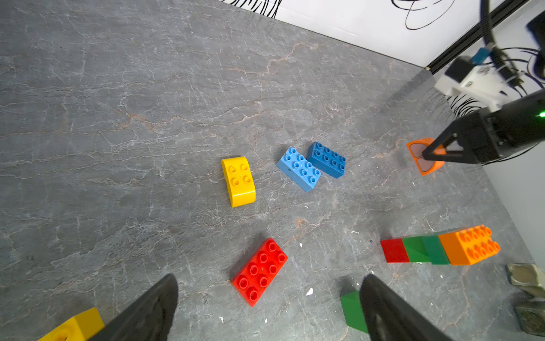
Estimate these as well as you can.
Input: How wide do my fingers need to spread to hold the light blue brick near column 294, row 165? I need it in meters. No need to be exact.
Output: About 0.04 meters
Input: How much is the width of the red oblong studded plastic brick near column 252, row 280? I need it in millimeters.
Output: About 34 millimeters
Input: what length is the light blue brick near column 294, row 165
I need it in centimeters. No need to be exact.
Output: About 6 centimeters
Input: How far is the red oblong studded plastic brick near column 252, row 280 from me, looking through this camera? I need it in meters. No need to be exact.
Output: About 0.21 meters
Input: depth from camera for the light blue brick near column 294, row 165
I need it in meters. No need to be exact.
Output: About 0.28 meters
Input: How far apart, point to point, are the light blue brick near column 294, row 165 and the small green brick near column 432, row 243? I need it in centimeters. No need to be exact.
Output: About 19 centimeters
